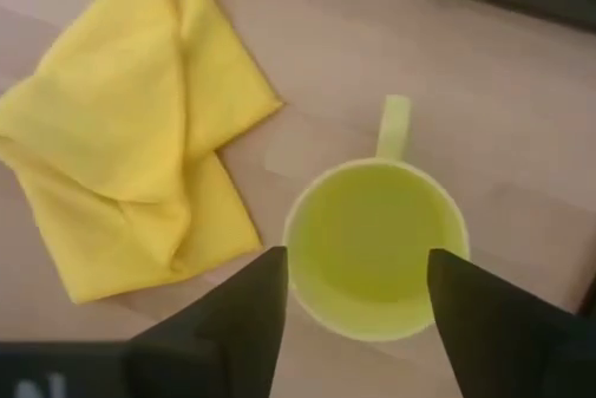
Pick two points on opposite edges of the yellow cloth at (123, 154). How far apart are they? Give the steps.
True span ~ 19.7 cm
Opposite edges: (32, 207), (261, 76)
Span in the image = sqrt((261 - 32)**2 + (207 - 76)**2) = 264 px
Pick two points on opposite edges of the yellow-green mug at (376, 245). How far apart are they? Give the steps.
True span ~ 8.5 cm
Opposite edges: (314, 316), (434, 181)
Span in the image = sqrt((434 - 314)**2 + (316 - 181)**2) = 181 px
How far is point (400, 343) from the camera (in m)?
0.280
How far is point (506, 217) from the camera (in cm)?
26.3
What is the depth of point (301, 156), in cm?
27.8
